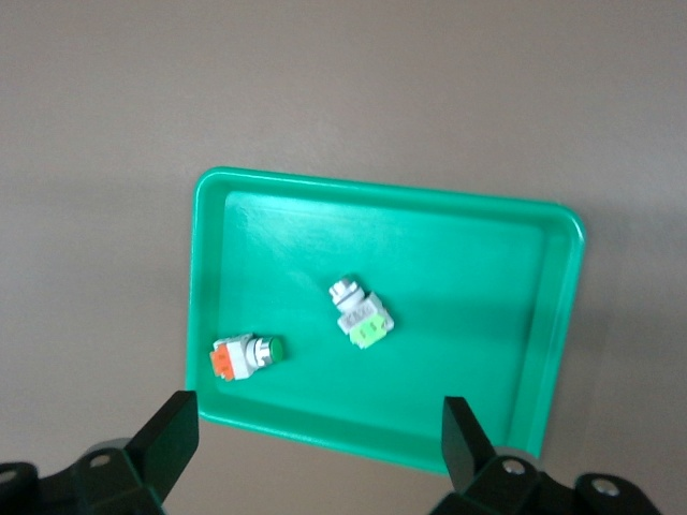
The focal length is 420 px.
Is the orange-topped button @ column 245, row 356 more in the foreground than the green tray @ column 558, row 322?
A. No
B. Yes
A
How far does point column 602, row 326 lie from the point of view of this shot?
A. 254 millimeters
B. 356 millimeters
B
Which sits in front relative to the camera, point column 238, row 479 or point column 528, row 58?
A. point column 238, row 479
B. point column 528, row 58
B
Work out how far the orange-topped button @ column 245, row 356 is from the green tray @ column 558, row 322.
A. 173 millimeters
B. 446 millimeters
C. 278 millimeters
C
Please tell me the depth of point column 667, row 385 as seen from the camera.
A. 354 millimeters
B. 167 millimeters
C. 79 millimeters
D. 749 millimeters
A
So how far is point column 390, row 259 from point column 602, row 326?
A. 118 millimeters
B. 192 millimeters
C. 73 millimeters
B
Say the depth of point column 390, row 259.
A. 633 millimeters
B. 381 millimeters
B
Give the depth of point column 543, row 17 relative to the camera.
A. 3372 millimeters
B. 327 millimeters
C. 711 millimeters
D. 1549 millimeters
B
